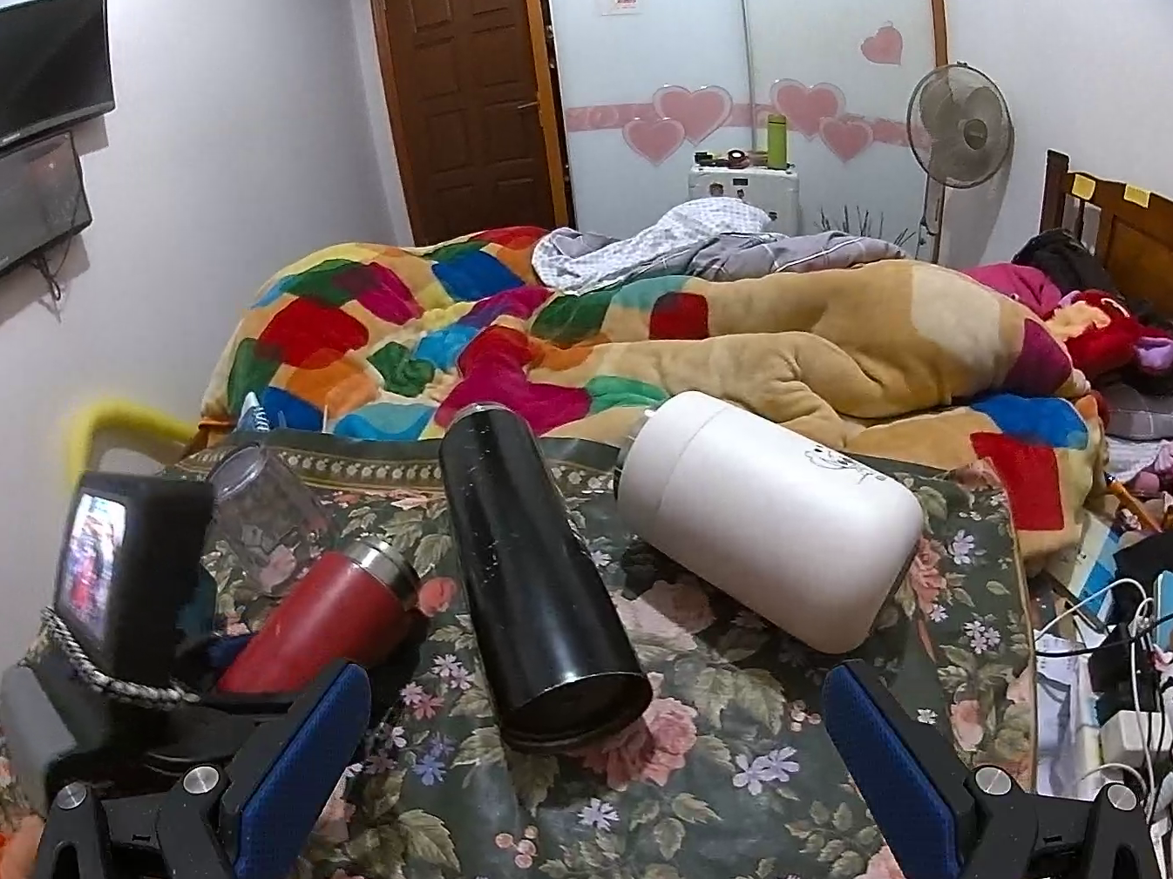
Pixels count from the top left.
> Because of the stubby white flask, which side of the frame is the risky lane, left or right?
Right.
> Suppose a fan blew on the stubby white flask from the side that faces the centre of the picture. Which way would it get pushed, left or right?
Right.
